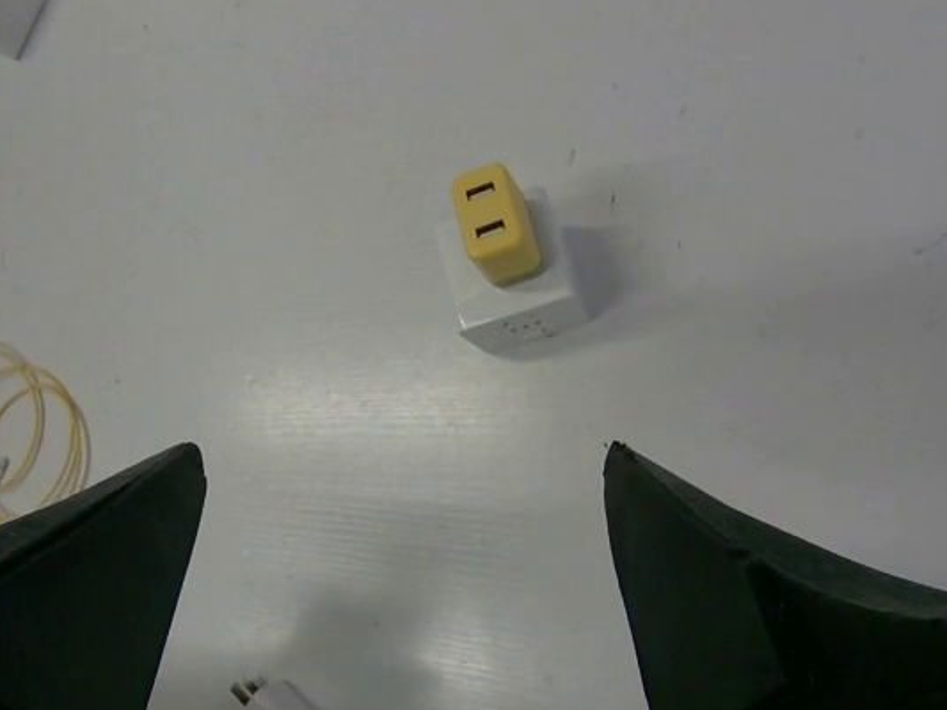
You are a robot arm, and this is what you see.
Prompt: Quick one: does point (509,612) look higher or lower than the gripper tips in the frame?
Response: Point (509,612) is lower in the frame.

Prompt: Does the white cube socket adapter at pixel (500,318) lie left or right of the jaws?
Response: The white cube socket adapter at pixel (500,318)? right.

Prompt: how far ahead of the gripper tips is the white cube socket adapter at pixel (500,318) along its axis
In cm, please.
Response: Approximately 15.1 centimeters.

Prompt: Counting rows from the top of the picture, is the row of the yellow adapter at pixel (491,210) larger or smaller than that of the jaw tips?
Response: The row number is smaller for the yellow adapter at pixel (491,210).

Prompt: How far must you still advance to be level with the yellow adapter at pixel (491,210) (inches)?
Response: Still 6.3 inches.

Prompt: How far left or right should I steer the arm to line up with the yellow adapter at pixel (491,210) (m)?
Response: Should be 0.032 meters right.

